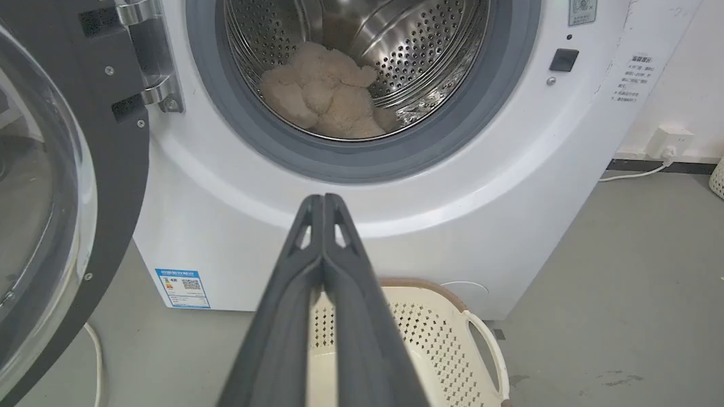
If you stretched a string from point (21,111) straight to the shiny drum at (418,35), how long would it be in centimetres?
61.9
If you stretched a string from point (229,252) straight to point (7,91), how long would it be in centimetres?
33.3
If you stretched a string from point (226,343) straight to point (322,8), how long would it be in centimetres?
63.0
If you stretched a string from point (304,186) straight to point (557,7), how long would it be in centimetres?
32.8
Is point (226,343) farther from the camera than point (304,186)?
Yes.
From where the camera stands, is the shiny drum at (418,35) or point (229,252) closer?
point (229,252)
